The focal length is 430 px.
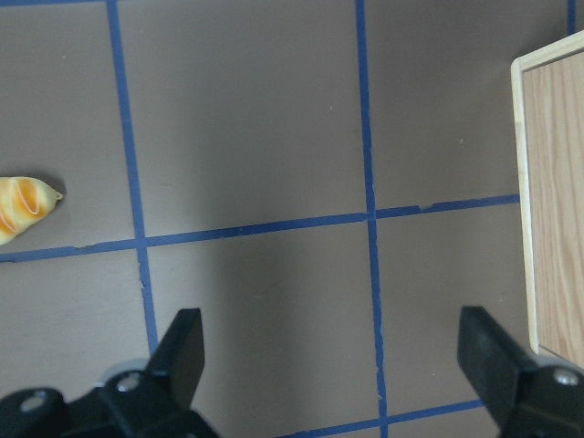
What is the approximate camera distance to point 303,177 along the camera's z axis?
0.445 meters

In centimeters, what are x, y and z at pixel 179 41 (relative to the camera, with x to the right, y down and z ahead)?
(-11.7, -17.1, 41.5)

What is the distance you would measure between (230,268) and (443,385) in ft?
0.920

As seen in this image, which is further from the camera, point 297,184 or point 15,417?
point 297,184

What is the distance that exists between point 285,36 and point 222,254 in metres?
0.230

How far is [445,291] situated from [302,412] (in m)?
0.209

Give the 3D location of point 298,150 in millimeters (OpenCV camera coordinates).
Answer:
(-1, -70, 442)

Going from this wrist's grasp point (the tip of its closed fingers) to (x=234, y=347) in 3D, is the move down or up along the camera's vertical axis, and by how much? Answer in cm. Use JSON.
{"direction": "down", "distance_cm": 9.9}

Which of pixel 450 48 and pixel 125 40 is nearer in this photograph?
pixel 125 40

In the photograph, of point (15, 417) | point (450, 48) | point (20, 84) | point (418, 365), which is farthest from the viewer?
point (418, 365)

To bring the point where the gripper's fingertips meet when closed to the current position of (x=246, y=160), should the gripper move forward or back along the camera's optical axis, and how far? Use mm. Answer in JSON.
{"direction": "forward", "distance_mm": 276}

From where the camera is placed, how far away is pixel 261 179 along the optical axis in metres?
0.440

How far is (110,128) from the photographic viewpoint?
41.4 cm

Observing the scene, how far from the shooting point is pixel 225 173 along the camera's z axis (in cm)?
43.4

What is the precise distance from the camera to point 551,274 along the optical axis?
0.448 metres

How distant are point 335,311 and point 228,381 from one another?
137 mm

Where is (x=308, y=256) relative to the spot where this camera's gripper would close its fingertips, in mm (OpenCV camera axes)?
(-1, 3, 296)

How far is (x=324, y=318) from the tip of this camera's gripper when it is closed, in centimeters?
31.4

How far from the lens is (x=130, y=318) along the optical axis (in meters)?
0.435

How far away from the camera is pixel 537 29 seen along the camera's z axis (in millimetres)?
462

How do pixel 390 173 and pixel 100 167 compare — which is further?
pixel 390 173

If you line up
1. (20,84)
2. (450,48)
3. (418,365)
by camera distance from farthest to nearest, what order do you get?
(418,365) → (450,48) → (20,84)

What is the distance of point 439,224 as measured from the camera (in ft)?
1.546

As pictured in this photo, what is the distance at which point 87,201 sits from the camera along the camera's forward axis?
1.371 ft

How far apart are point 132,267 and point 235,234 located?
0.356 feet

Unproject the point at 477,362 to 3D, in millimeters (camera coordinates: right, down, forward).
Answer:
(54, 44, 130)

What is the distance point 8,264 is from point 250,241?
235mm
